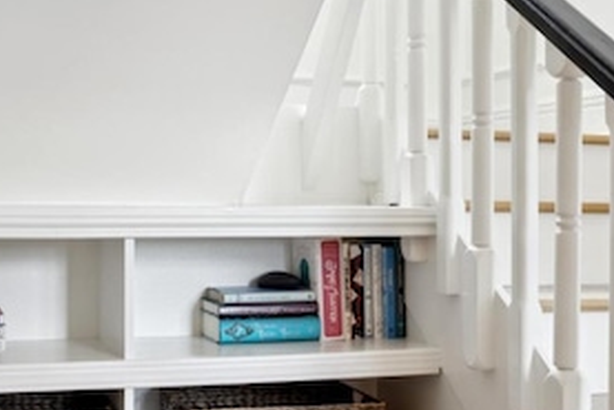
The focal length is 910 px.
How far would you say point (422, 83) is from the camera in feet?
6.18

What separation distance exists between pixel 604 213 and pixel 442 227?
42cm

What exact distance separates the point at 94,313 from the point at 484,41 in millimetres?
991

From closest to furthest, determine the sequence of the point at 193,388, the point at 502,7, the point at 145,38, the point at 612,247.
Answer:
1. the point at 612,247
2. the point at 145,38
3. the point at 193,388
4. the point at 502,7

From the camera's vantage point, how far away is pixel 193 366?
167cm

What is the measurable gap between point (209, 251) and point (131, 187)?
26 centimetres

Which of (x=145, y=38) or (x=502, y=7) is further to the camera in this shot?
(x=502, y=7)

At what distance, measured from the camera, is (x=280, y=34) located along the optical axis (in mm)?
1672

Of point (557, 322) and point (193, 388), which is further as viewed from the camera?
point (193, 388)

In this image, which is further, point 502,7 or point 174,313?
point 502,7

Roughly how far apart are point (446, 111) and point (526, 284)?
0.39 meters

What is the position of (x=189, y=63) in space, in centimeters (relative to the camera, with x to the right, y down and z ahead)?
(-22, -26, 168)

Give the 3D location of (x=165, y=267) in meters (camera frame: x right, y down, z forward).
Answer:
(-0.32, 0.14, 2.05)

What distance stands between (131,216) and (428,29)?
1.51 meters

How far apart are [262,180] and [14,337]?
72 centimetres

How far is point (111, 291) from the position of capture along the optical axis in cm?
179

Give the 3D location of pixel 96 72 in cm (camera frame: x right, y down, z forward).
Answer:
(-38, -24, 163)

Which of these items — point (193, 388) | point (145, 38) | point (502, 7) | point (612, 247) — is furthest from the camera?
point (502, 7)

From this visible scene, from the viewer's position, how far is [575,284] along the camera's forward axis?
1453mm

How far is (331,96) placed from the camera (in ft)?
7.16

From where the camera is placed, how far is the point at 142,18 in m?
1.55

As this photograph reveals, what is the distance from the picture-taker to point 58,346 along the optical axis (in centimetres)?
183

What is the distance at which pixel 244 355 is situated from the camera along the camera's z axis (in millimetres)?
1742
